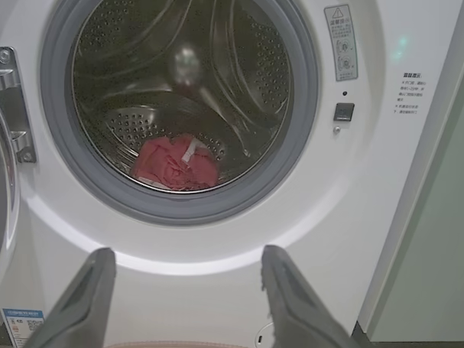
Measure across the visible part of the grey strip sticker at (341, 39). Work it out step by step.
Actual size ≈ 8.0 cm
Endpoints: (336, 6), (349, 79)
Size in the image = √((349 − 336)² + (79 − 6)²) = 74 px
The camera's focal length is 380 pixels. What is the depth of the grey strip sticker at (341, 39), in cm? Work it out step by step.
Depth = focal length × actual size ÷ size in the image = 380 × 8.0 ÷ 74 = 41.1 cm
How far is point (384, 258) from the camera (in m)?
0.60
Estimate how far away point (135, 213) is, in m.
0.54
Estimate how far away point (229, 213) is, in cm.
54.1
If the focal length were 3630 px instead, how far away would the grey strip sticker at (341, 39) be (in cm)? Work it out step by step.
Depth = focal length × actual size ÷ size in the image = 3630 × 8.0 ÷ 74 = 392.4 cm
